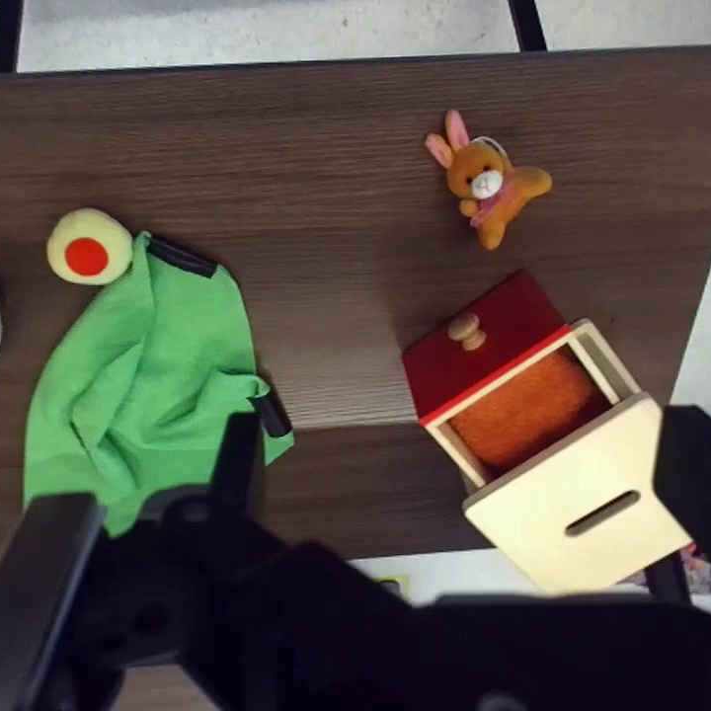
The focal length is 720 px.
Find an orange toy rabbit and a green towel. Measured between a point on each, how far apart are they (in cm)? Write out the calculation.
Orange toy rabbit: pixel (496, 186), depth ≈ 46.7 cm
Green towel: pixel (149, 373), depth ≈ 55.2 cm
Offset across the image ≈ 27.5 cm
Depth offset = 55.2 − 46.7 = 8.5 cm
Total distance = √(offset across the image² + depth offset²) = √(27.5² + 8.5²) = 28.8 cm
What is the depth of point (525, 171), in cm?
47.5
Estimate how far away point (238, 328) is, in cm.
54.4
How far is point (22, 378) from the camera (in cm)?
55.7
